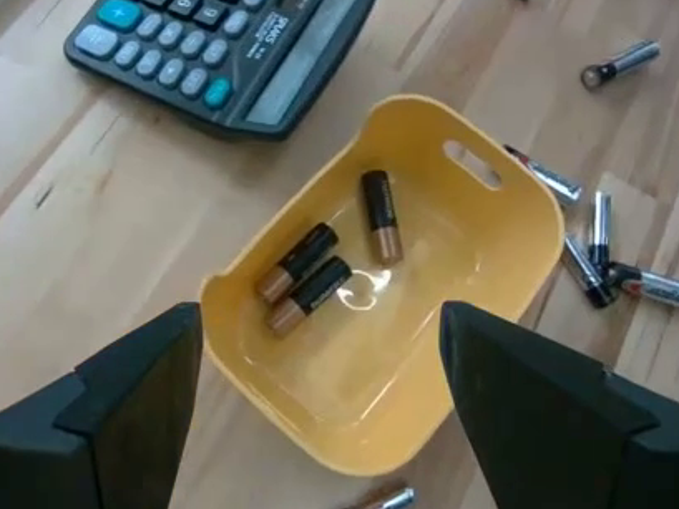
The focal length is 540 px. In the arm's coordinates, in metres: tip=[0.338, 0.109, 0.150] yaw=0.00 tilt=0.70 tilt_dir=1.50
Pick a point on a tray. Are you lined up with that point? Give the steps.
Tray: at (409, 415)
Where the gripper would land, going straight down: (283, 388)
Error right in the image ≈ 0.053 m
Error up in the image ≈ -0.012 m
Image right, in the arm's axes = (cos(yaw), sin(yaw)) = (cos(0.00), sin(0.00)) = (1.000, 0.000)
Image up, in the arm's axes = (-sin(yaw), cos(yaw)) = (0.000, 1.000)
Move = error right · image right + error up · image up = 0.053 · (1.000, 0.000) + (-0.012) · (0.000, 1.000) = (0.053, -0.012) m
Goal = tip + move = (0.338, 0.109) + (0.053, -0.012) = (0.391, 0.097) m
Length of the move = √(0.053² + (-0.012)²) = 0.054 m
Lined up (within 0.02 m)? 0.054 ≥ 0.02, so no
